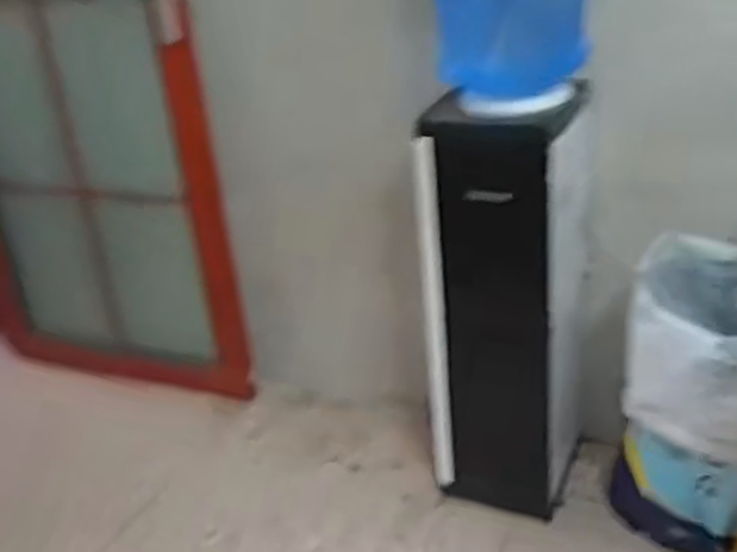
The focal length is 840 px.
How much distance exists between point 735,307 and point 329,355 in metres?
0.935

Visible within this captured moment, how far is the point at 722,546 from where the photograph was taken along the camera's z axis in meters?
1.384

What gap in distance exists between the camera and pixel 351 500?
1.767 m

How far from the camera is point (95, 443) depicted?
202.7 cm

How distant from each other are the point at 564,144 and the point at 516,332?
13.68 inches

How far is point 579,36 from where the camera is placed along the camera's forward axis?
1.347m

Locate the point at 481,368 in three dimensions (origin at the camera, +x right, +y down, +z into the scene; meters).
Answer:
(0.209, 0.171, 1.550)

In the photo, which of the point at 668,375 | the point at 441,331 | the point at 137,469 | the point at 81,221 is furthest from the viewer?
the point at 81,221

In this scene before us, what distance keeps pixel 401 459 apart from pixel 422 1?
1.022 metres

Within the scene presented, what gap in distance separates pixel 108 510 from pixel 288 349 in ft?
1.769

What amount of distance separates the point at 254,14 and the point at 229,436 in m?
0.979

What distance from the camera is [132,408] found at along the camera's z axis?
7.075 ft

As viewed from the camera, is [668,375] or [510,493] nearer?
[668,375]

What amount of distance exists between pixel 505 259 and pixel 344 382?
71.6 cm

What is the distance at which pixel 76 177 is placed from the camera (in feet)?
6.946

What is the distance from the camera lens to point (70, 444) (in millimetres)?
2035

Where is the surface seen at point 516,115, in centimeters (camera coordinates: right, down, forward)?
(24.8, -26.9, 140.5)

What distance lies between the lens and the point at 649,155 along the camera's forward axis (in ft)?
5.506

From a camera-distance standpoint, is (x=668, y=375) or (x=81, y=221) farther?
(x=81, y=221)

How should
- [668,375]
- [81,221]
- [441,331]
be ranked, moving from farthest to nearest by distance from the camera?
[81,221]
[441,331]
[668,375]

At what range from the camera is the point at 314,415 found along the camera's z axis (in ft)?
6.633

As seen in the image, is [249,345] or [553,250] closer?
[553,250]

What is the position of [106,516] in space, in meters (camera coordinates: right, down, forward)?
(-0.563, 0.519, 1.797)
